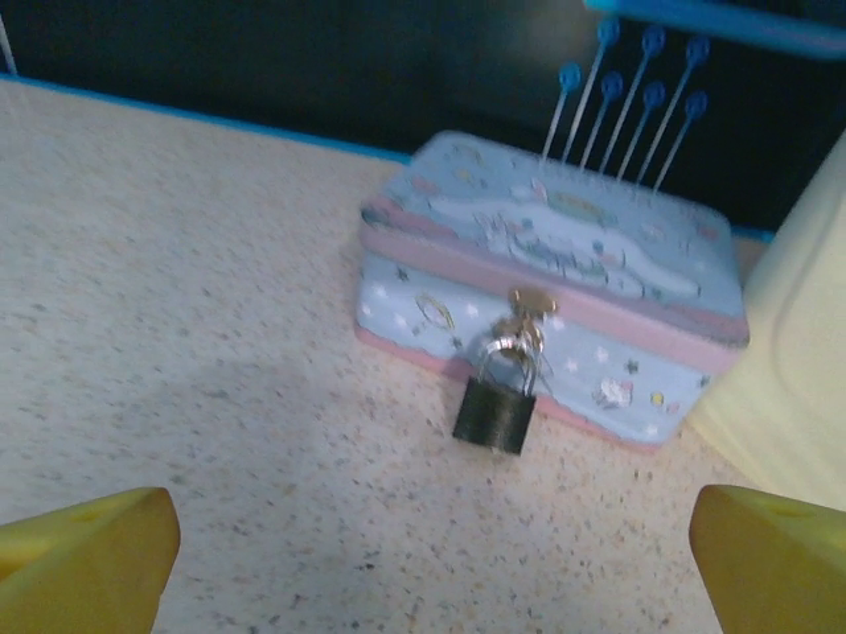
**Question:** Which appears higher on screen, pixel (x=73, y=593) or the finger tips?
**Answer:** the finger tips

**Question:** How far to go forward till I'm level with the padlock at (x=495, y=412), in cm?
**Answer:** 11.8

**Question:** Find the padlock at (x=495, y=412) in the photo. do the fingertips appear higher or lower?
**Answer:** lower

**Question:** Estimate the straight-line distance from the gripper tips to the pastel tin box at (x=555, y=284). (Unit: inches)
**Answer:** 5.6

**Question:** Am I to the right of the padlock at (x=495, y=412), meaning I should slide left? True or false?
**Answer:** false

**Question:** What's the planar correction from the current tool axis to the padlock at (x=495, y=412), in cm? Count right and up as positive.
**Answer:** 2.9, -6.4

